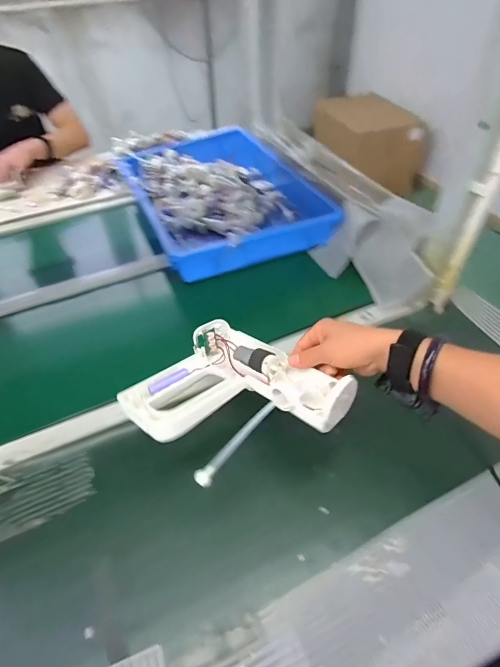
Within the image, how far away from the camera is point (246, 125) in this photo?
2.501 metres

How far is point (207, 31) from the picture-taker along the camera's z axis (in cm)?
218.0

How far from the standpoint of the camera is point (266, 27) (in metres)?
0.957

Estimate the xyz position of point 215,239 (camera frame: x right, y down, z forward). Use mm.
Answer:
(-79, -214, 860)

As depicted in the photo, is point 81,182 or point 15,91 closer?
point 81,182

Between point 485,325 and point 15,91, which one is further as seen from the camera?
point 15,91

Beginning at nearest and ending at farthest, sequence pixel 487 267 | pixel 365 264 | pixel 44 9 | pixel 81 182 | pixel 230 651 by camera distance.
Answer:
1. pixel 230 651
2. pixel 365 264
3. pixel 81 182
4. pixel 487 267
5. pixel 44 9

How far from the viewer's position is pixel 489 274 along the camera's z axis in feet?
5.738

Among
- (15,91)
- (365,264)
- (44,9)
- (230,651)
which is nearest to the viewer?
(230,651)

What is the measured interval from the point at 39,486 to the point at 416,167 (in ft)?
6.901

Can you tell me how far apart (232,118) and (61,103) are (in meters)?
1.416

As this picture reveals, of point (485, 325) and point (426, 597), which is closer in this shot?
point (426, 597)

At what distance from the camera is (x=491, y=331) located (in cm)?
64.1

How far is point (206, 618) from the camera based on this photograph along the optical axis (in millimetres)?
420

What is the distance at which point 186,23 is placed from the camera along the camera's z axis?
85.88 inches

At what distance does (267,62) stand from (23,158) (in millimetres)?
772

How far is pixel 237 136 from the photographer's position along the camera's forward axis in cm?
107.1

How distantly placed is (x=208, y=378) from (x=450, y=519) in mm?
328

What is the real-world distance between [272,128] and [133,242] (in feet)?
3.802

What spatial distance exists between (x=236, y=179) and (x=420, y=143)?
54.34 inches

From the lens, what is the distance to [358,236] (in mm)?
743

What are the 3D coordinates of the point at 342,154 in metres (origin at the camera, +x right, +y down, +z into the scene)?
(0.534, -1.031, 2.172)

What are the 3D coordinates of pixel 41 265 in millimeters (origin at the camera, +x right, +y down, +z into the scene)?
(-741, -240, 1341)
